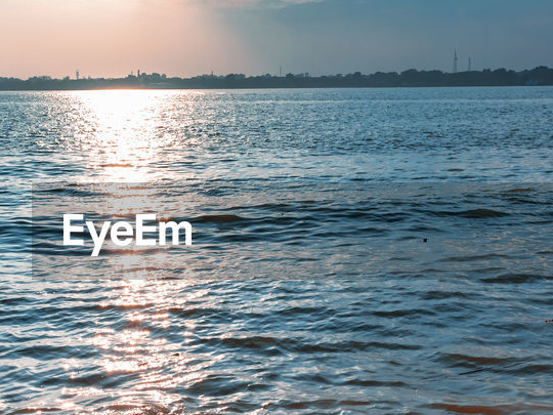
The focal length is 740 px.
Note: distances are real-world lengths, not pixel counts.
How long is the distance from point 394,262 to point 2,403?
857 centimetres

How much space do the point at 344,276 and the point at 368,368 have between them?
4827 millimetres

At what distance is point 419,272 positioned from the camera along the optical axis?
13.1m

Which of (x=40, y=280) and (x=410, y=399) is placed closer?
(x=410, y=399)

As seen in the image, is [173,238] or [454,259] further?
[173,238]

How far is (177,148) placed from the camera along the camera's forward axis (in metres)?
48.2

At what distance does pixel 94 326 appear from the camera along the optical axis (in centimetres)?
976

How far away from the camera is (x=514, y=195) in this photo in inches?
918

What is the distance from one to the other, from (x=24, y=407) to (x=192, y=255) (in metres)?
8.19

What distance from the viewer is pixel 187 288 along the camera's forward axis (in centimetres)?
1196

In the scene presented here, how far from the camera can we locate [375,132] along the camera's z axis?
194 ft

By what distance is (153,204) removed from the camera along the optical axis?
73.4ft

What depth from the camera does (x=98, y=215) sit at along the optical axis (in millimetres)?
20191

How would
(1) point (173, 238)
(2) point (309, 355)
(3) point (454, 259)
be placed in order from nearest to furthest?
(2) point (309, 355), (3) point (454, 259), (1) point (173, 238)

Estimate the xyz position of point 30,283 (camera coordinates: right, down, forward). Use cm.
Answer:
(-415, 128, 1222)

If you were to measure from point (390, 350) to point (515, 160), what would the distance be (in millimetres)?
28856

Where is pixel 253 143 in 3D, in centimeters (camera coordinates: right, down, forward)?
(-160, -419, 4960)

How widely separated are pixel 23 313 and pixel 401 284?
5939 mm

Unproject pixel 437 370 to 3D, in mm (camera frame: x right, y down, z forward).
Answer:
(1708, 1743, 7989)

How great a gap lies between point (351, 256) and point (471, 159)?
2321 cm

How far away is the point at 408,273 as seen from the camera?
13.0 metres

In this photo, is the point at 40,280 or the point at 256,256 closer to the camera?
the point at 40,280

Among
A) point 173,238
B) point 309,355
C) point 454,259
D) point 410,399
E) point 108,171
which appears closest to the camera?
point 410,399
